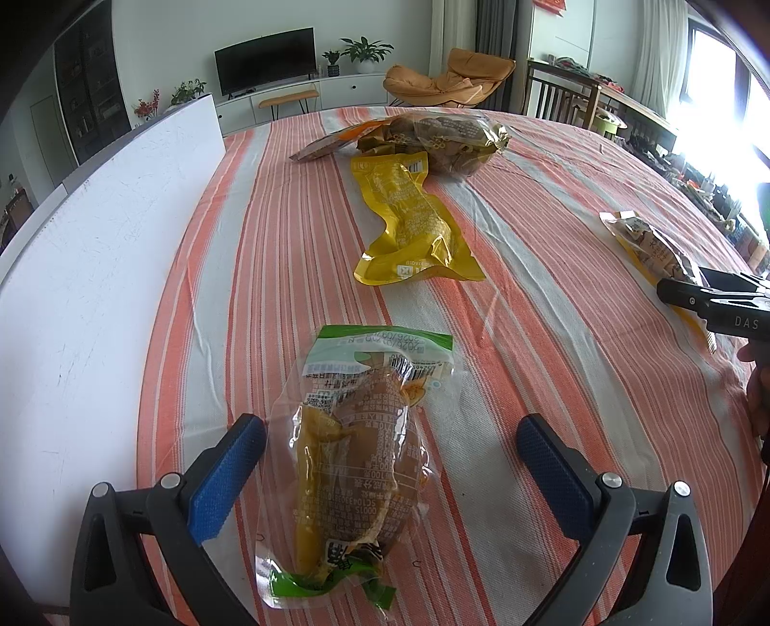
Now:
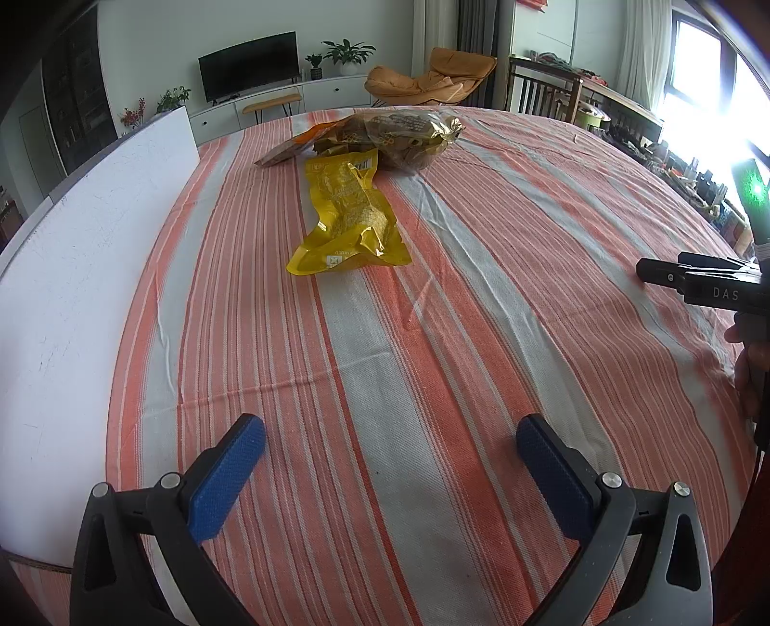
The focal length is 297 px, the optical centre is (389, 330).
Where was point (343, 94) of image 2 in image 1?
[361, 91]
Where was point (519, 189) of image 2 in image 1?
[562, 203]
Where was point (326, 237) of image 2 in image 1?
[394, 245]
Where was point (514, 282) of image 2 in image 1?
[571, 300]
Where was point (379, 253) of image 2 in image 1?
[448, 265]
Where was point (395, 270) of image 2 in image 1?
[461, 283]
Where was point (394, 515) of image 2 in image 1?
[478, 534]
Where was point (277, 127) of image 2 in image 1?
[306, 122]
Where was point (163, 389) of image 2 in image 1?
[207, 405]
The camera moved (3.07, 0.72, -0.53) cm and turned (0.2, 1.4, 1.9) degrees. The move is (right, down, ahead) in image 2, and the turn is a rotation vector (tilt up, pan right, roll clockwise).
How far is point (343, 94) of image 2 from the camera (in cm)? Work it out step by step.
Same point in image 1: (361, 91)
Lens distortion: too large to triangulate
Estimated depth ~ 185.4 cm
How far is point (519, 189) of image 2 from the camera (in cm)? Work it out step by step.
Same point in image 1: (562, 203)
Lens distortion: too large to triangulate
Estimated depth ~ 22.9 cm
